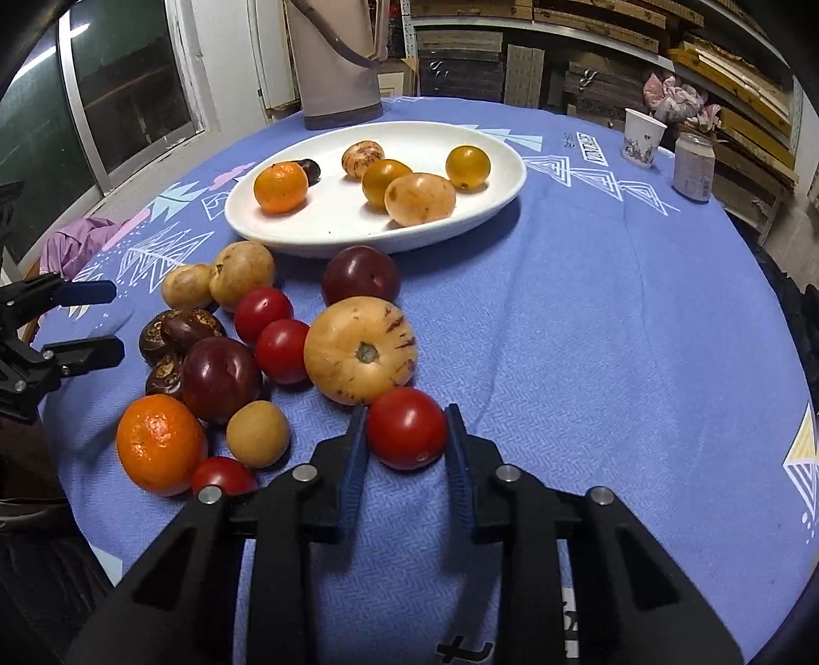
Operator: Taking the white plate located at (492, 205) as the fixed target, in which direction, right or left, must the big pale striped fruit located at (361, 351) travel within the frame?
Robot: right
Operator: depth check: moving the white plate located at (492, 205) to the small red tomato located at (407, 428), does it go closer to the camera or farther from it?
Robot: closer
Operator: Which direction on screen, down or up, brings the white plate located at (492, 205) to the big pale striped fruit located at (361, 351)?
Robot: down
